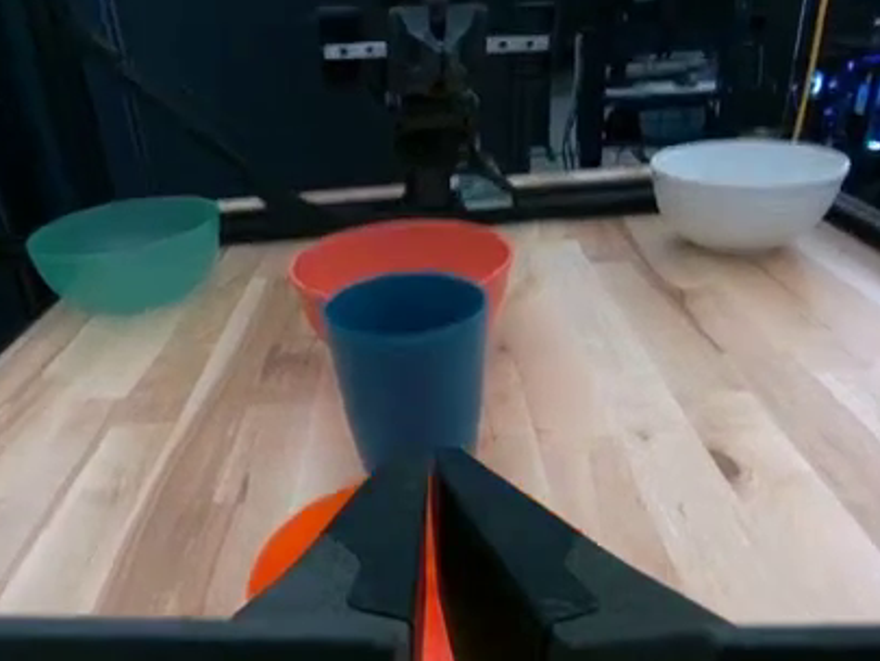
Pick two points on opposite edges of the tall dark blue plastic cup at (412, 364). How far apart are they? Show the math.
True size ≈ 6.7 cm
Endpoints: (340, 380), (482, 350)
Size in the image = √((482 − 340)² + (380 − 350)²) = 145 px
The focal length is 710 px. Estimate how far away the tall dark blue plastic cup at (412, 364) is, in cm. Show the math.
Distance from the camera = focal length × true size ÷ size in the image = 710 × 6.7 ÷ 145 = 32.8 cm
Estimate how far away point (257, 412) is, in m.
0.458
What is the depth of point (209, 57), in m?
1.482
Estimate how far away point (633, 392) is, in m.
0.431
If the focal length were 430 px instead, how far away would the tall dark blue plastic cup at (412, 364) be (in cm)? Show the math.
Distance from the camera = focal length × true size ÷ size in the image = 430 × 6.7 ÷ 145 = 19.9 cm
